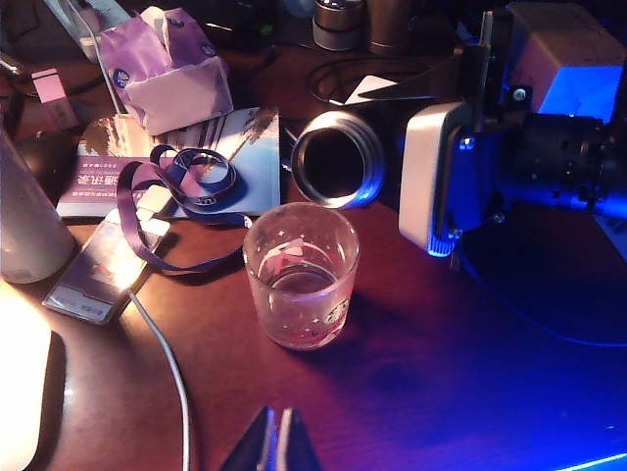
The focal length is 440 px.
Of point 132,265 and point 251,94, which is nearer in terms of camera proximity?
point 132,265

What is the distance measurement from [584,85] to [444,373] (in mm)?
447

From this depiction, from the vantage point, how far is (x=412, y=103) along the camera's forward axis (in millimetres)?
270

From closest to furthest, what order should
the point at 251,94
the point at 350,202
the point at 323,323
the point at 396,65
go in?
the point at 350,202
the point at 323,323
the point at 251,94
the point at 396,65

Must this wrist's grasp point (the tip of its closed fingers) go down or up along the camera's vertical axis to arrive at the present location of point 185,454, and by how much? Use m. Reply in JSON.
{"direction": "down", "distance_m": 0.105}

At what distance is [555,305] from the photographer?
38.0cm

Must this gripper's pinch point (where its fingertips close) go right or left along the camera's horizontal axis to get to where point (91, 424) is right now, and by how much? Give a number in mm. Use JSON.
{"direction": "left", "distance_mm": 150}

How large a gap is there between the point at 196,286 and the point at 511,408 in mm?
264

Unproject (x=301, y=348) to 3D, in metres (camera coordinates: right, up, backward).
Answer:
(-0.016, -0.086, -0.342)

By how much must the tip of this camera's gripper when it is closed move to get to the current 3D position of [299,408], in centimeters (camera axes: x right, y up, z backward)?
(-0.7, -8.6, -22.6)

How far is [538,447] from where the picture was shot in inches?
12.24

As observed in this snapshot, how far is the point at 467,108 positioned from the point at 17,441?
1.131ft

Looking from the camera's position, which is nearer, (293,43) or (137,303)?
(137,303)

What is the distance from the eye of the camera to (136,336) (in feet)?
1.146

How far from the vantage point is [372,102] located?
266 mm

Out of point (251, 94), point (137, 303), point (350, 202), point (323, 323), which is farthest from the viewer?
point (251, 94)

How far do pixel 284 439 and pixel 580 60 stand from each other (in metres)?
0.635

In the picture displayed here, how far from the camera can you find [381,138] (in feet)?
0.820

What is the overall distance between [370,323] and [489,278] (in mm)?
117

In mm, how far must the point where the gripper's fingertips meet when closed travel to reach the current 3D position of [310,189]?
182

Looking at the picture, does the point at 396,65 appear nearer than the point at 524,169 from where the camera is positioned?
No

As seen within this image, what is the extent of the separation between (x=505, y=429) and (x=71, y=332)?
334mm

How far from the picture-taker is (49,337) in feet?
1.104

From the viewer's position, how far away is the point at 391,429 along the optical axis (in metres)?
0.315

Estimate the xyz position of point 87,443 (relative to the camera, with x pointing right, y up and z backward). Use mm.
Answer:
(-158, -139, -302)

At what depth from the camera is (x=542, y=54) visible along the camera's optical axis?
0.580m

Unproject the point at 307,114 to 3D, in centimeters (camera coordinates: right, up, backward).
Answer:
(-1.7, 14.4, -52.3)
